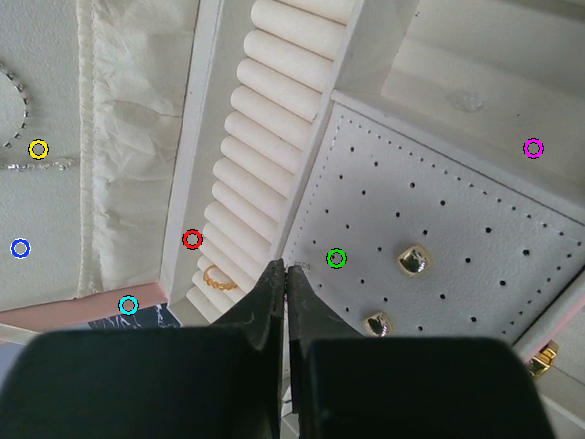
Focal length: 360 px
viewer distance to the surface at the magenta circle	12.6 centimeters
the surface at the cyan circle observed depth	23.6 centimeters
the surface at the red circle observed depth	22.3 centimeters
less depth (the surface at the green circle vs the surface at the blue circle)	the surface at the green circle
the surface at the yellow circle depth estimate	16.6 centimeters
